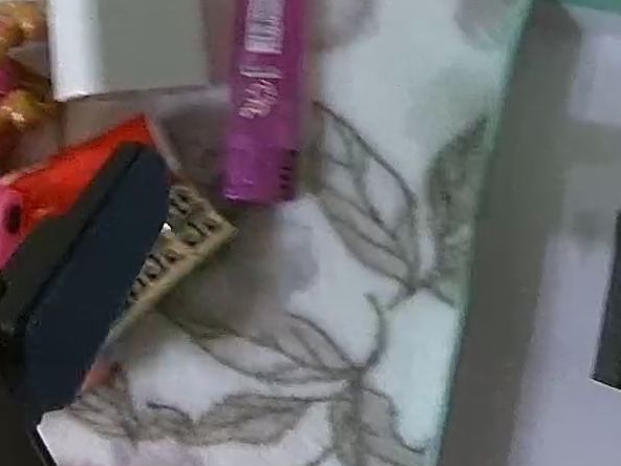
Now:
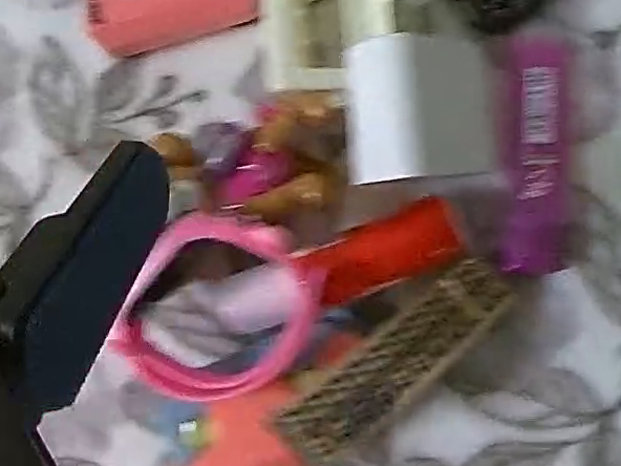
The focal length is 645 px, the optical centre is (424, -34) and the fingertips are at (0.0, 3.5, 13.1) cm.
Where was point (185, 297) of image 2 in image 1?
out of view
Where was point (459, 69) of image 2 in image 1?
out of view
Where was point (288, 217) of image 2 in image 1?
out of view
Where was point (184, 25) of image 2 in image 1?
out of view
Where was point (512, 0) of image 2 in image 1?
out of view
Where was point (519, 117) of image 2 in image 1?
[243, 22]
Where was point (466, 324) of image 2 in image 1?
[171, 260]
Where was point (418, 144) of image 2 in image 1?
[98, 54]
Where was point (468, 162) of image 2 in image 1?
[179, 74]
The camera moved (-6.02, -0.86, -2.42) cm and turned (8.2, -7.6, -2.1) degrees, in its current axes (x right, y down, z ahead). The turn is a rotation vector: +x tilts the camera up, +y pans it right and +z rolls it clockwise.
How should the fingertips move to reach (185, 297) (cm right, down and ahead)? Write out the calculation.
Match in image 1: out of view, so can't triangulate
Estimated depth: about 18.2 cm
Right of the camera: about -7.9 cm
Down from the camera: about 10.9 cm
From the fingertips = (right, down, depth) - fingertips = (-7.9, 10.9, 18.2) - (0.0, 3.5, 13.1) = (-7.9, 7.4, 5.1) cm
If I closed now, would that point be between the fingertips? no
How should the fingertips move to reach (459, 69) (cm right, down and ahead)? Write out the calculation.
Match in image 1: out of view, so can't triangulate
Estimated depth: about 19.5 cm
Right of the camera = (x - centre x) * depth / focal length = (459 - 424) * 19.5 / 645 = 1.1 cm
Down from the camera = (y - centre y) * depth / focal length = (69 - (-34)) * 19.5 / 645 = 3.1 cm
From the fingertips = (right, down, depth) - fingertips = (1.1, 3.1, 19.5) - (0.0, 3.5, 13.1) = (1.1, -0.4, 6.4) cm
If I closed now, would that point be between the fingertips? no
